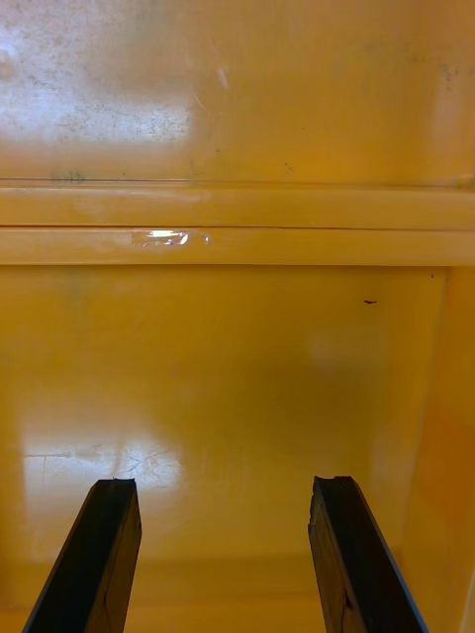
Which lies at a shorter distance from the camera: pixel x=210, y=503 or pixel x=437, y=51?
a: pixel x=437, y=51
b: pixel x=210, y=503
a
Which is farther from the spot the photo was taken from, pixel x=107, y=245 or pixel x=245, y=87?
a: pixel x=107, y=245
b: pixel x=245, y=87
b
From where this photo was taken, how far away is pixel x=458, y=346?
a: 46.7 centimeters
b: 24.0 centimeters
b
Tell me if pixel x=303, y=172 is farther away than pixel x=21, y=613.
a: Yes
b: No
b
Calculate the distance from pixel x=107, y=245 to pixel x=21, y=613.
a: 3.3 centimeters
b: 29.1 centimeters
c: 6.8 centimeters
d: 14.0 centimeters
b
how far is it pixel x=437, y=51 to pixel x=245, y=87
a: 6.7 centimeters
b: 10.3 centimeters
b
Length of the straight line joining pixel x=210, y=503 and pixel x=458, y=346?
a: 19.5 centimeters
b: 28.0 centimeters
a
